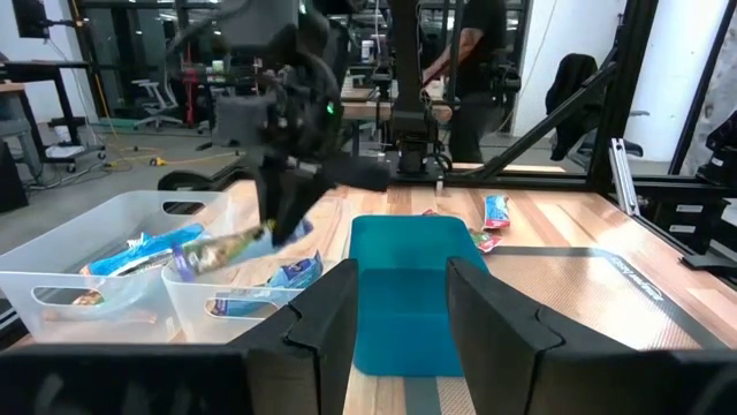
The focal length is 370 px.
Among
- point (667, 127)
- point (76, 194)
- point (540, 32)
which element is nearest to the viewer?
point (76, 194)

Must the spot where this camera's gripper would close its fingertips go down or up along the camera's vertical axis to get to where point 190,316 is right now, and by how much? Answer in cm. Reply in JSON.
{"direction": "down", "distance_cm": 6.5}

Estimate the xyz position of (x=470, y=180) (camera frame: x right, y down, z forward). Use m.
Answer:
(0.199, -0.062, 0.751)

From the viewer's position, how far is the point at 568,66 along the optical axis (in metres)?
2.442

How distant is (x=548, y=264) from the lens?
1.539ft

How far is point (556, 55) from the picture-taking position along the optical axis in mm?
3451

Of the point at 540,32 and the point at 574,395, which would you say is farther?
the point at 540,32

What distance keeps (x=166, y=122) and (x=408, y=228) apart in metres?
4.480

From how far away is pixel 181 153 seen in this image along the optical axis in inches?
141.95

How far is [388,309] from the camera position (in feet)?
1.258

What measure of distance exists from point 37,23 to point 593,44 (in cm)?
490.8

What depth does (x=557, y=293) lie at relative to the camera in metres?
0.411

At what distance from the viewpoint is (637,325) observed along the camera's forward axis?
361mm

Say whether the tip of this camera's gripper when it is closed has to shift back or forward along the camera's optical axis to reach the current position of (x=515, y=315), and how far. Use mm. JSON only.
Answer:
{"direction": "back", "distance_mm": 39}

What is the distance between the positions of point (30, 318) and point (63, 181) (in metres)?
3.398

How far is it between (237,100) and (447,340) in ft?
0.788

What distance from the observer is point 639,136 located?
10.588 feet

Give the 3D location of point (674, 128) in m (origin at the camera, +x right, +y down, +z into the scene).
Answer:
(2.374, -0.649, 2.890)

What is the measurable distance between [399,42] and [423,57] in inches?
1.91

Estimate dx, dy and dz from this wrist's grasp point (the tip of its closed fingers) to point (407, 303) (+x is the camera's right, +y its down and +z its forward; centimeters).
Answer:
(2.8, 7.8, 28.5)

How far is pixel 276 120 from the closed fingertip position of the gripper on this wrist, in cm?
21.9

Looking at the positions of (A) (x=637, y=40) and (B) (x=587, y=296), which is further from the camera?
(A) (x=637, y=40)

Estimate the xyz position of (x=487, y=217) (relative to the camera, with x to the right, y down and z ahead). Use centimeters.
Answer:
(17.6, 0.9, 56.3)

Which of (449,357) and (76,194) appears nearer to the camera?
(449,357)

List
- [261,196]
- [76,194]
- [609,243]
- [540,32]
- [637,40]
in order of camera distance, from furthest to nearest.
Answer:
[540,32]
[76,194]
[637,40]
[609,243]
[261,196]

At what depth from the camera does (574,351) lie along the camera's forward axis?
57mm

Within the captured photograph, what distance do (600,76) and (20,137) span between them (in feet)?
11.910
